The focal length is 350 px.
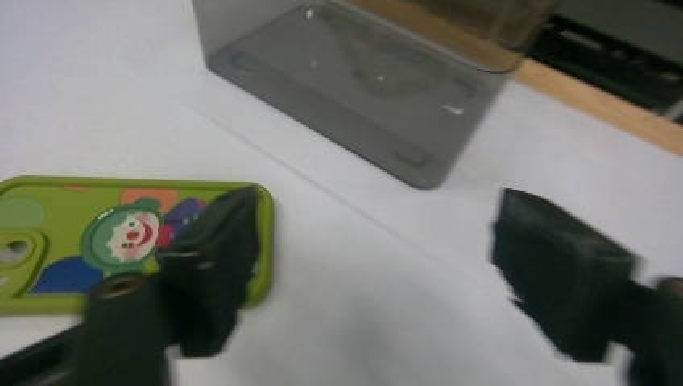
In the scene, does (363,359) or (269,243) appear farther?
(269,243)

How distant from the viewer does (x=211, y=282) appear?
0.067 meters

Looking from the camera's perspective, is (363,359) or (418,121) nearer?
(363,359)

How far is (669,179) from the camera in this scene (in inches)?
11.50

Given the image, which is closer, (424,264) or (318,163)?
(424,264)

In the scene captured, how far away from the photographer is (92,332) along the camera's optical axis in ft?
0.172

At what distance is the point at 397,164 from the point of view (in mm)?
252

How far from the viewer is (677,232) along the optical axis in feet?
0.846

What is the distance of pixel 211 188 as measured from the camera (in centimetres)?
21.0

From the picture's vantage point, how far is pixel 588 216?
0.837ft

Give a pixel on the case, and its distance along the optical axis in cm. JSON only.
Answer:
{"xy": [81, 234], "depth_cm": 18.2}

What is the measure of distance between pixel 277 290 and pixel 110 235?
0.093 meters

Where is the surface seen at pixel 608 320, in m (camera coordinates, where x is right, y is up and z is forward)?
(0.051, -0.025, 0.067)

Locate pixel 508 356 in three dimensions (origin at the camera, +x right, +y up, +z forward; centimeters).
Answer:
(9.0, -8.9, 18.8)

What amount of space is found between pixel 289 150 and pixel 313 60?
11.4 cm

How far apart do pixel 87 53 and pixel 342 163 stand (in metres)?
0.229

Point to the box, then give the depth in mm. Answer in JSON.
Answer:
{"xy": [363, 89], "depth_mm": 304}

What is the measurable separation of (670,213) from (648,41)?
1426 mm

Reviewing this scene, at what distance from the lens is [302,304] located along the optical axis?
189 millimetres
